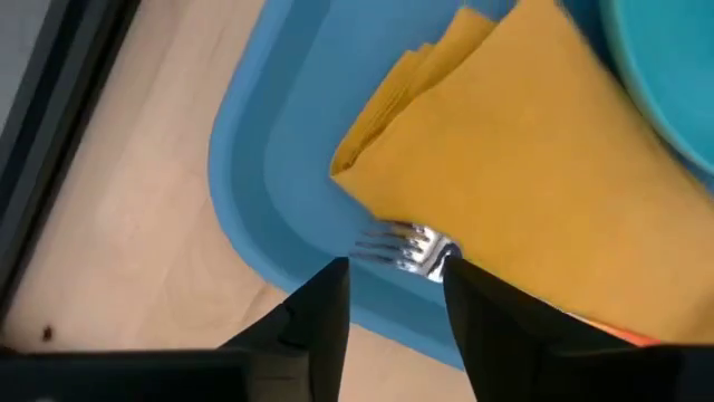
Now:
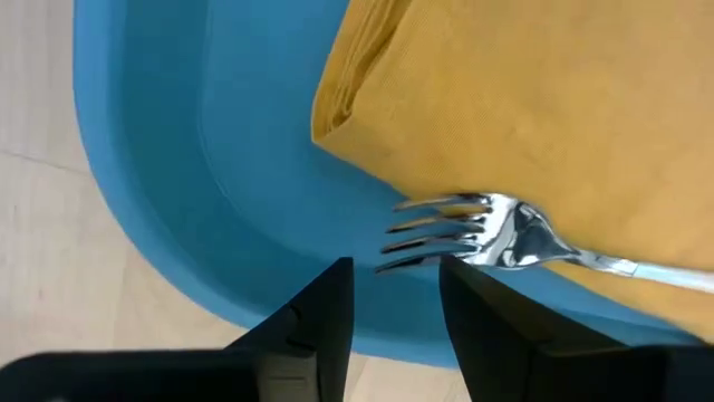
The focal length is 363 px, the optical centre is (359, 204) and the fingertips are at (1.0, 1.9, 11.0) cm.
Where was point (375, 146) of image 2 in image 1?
[363, 186]
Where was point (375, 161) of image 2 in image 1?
[362, 194]
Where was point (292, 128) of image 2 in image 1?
[319, 165]
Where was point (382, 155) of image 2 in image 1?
[366, 191]
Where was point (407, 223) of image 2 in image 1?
[375, 235]
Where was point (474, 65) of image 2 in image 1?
[426, 151]
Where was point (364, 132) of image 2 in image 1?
[359, 176]
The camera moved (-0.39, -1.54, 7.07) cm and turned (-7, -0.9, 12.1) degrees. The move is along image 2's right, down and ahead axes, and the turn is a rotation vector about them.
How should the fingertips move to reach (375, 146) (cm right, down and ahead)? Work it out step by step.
Match in image 1: (363, 186)
Lens distortion: small
Corrected for the turn = (363, 186) rotated by (7, 0.9, -12.1) degrees = (360, 140)
Parallax in x = 360 - 375 = -15 px
Pixels from centre = 360 - 359 = 1 px
Depth = (focal length · move right - pixels from centre · move ahead) / parallax = (363 · (-0.39) - 1 · 7.07) / (-15) = (-141.57 - 7.07) / (-15) = -148.64 / (-15) = 9.9 cm
Right of the camera = (x - centre x) · depth / focal length = (375 - 359) · 9.9 / 363 = 0.4 cm
Down from the camera = (y - centre y) · depth / focal length = (146 - 204) · 9.9 / 363 = -1.6 cm
From the fingertips = (right, down, depth) - fingertips = (0.4, -1.6, 9.9) - (1.0, 1.9, 11.0) = (-0.6, -3.5, -1.1) cm
Between the fingers? no
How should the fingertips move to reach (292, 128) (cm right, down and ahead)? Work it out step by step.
Match in image 1: (319, 165)
Lens distortion: small
Corrected for the turn = (319, 165) rotated by (7, 0.9, -12.1) degrees = (312, 129)
Parallax in x = 312 - 292 = 20 px
Pixels from centre = 312 - 359 = -47 px
Depth = (focal length · move right - pixels from centre · move ahead) / parallax = (363 · (-0.39) - (-47) · 7.07) / 20 = (-141.57 - (-332.29)) / 20 = 190.72 / 20 = 9.5 cm
Right of the camera = (x - centre x) · depth / focal length = (292 - 359) · 9.5 / 363 = -1.8 cm
Down from the camera = (y - centre y) · depth / focal length = (128 - 204) · 9.5 / 363 = -2.0 cm
From the fingertips = (right, down, depth) - fingertips = (-1.8, -2.0, 9.5) - (1.0, 1.9, 11.0) = (-2.8, -3.9, -1.5) cm
Between the fingers? no
